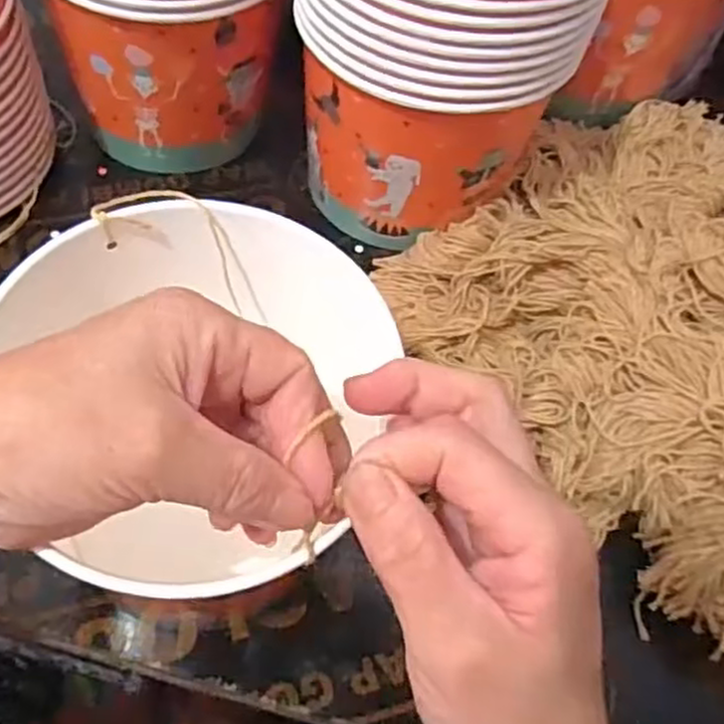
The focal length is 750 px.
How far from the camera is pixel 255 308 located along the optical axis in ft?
1.10

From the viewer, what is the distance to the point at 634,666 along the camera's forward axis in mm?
418

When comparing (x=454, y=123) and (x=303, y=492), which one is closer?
(x=303, y=492)

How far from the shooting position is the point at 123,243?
0.32m

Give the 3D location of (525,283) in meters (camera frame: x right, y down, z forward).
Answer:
(0.097, -0.048, 0.456)

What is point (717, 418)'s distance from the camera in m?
0.39

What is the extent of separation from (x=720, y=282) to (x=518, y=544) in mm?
262

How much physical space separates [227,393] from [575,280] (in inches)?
11.04

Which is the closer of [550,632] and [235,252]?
[550,632]

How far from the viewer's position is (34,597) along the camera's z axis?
35.6cm

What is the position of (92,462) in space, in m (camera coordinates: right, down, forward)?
(-0.071, 0.026, 0.194)

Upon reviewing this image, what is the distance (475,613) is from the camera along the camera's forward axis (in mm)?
214

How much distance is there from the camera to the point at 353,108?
15.98 inches

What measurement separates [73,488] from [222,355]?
5.7 cm

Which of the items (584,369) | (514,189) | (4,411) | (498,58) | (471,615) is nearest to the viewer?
(4,411)

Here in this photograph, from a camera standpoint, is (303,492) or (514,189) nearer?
(303,492)

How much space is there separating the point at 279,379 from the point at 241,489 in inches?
1.47

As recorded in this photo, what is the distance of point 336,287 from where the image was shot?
1.041 feet

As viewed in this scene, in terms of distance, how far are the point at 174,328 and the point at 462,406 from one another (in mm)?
101

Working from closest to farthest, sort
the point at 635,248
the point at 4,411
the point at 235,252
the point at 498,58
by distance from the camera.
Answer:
the point at 4,411, the point at 235,252, the point at 498,58, the point at 635,248

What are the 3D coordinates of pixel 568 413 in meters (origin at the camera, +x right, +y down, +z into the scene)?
(0.106, 0.025, 0.403)

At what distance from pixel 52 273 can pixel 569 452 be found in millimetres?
267

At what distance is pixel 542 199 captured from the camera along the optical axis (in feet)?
1.65
